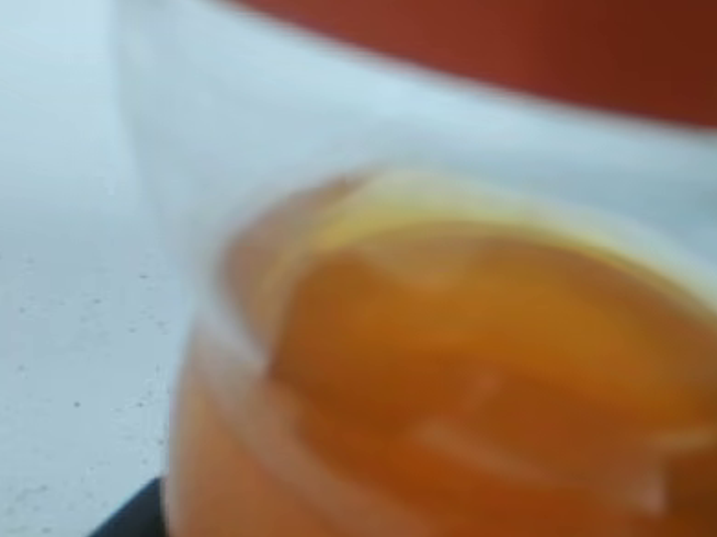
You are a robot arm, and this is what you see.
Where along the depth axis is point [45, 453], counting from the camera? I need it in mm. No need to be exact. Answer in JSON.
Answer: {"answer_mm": 168}
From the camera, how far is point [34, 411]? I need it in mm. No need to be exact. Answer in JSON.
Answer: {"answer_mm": 177}
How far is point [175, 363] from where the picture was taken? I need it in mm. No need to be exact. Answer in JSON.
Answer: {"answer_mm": 194}
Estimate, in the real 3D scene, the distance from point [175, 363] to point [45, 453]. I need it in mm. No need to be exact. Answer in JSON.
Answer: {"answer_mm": 34}
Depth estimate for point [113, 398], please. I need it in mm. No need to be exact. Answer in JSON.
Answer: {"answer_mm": 183}
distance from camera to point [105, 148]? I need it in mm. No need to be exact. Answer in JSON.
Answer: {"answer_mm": 271}
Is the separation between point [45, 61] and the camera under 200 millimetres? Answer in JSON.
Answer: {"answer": false}
